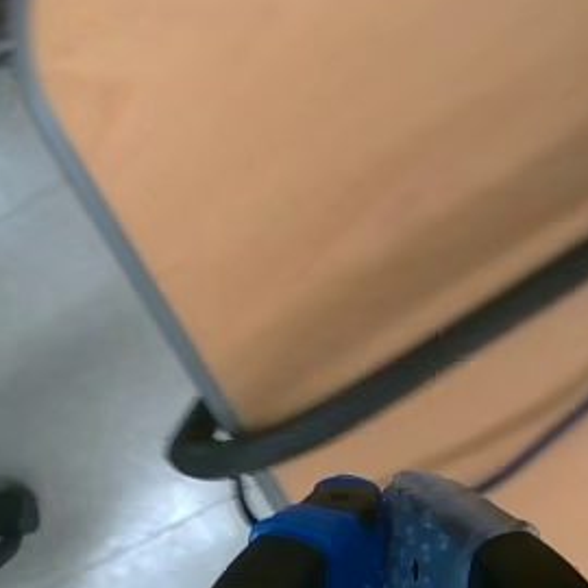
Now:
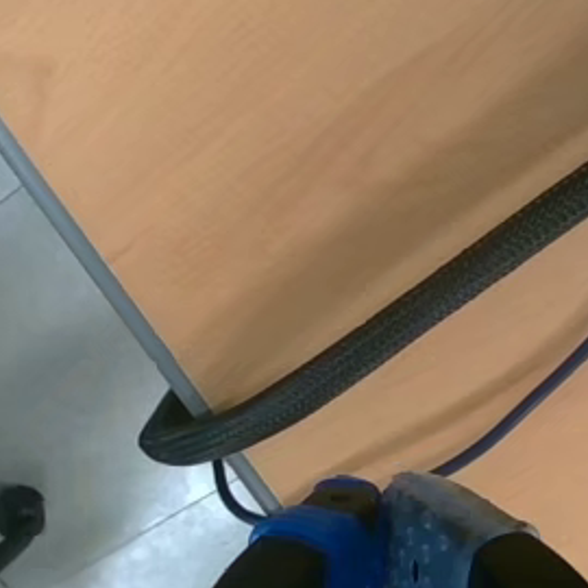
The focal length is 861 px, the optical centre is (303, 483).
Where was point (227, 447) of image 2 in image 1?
[255, 463]
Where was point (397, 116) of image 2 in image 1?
[444, 159]
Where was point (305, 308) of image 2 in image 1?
[343, 334]
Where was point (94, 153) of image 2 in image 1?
[154, 175]
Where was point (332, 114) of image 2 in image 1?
[383, 153]
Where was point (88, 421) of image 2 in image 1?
[78, 435]
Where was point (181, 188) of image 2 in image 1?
[234, 213]
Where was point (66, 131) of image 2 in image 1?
[129, 152]
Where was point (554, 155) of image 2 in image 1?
out of view
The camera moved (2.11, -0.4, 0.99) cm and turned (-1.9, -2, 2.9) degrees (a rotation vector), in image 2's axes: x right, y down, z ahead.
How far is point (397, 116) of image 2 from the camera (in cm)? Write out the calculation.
Match in image 1: (444, 159)
Lens distortion: small
Corrected for the turn = (444, 159) rotated by (1.9, 2, -2.9) degrees = (459, 116)
Parallax in x = 459 - 397 = 62 px
Pixels from centre = 459 - 303 = 156 px
Depth = (focal length * move right - pixels from centre * move ahead) / parallax = (861 * 2.11 - 156 * 0.99) / 62 = (1816.71 - 154.44) / 62 = 1662.27 / 62 = 26.8 cm
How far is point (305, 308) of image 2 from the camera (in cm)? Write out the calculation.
Match in image 1: (343, 334)
Lens distortion: small
Corrected for the turn = (343, 334) rotated by (1.9, 2, -2.9) degrees = (365, 301)
Parallax in x = 365 - 305 = 60 px
Pixels from centre = 365 - 303 = 62 px
Depth = (focal length * move right - pixels from centre * move ahead) / parallax = (861 * 2.11 - 62 * 0.99) / 60 = (1816.71 - 61.38) / 60 = 1755.33 / 60 = 29.3 cm
